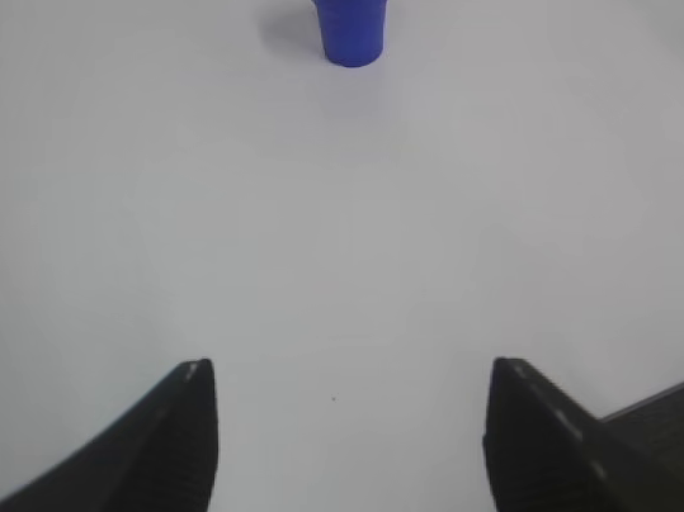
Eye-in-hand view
### What is the depth value of point (138, 507)?
The depth is 81 millimetres.

### What is the depth value of point (396, 375)?
The depth is 368 millimetres.

### What is the depth value of point (452, 6)?
The depth is 546 millimetres.

### What is the depth value of point (127, 58)?
The depth is 533 millimetres.

### What is the depth value of point (159, 1)?
The depth is 574 millimetres.

